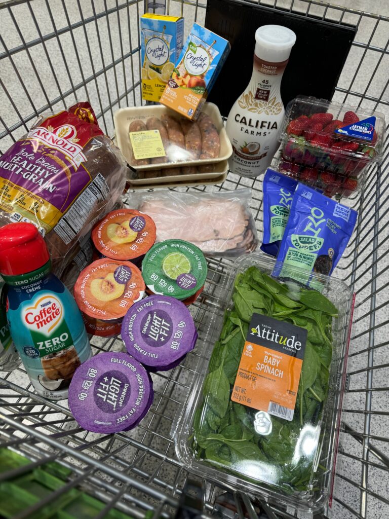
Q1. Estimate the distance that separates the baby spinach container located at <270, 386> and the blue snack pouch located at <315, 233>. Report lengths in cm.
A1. 23.3 cm.

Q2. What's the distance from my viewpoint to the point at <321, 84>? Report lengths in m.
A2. 0.741 m.

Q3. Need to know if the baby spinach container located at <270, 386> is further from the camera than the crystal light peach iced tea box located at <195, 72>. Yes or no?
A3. No.

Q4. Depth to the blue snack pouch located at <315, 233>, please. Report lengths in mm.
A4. 668 mm.

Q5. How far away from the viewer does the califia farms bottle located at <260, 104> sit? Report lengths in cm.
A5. 70.8 cm.

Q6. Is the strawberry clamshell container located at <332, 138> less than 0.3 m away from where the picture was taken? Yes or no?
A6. No.

